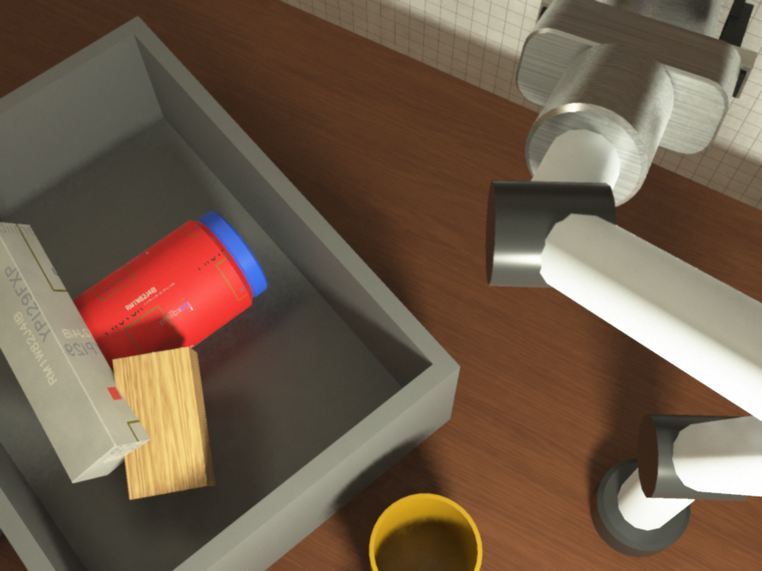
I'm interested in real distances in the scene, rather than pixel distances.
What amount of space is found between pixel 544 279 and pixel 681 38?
21.6 centimetres

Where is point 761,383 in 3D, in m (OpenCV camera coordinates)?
(0.144, 0.037, 0.369)

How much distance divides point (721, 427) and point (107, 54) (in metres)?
0.56

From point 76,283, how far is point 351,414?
0.861 feet

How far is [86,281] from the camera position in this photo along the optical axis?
0.83m

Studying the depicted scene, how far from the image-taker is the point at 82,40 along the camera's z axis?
942 millimetres

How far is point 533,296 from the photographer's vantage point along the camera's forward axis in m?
0.82

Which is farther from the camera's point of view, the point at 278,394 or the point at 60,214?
the point at 60,214

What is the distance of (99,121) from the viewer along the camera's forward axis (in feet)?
2.77

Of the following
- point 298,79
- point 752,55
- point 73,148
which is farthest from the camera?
point 298,79

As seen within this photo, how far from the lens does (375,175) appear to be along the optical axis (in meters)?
0.87

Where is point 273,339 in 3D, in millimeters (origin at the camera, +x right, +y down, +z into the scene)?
(-89, 44, 805)

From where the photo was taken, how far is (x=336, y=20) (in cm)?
111.5

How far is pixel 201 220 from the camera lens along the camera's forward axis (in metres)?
0.78

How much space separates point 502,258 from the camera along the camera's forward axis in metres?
0.46

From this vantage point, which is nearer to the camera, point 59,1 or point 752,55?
point 752,55

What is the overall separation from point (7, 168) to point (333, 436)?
1.155 ft
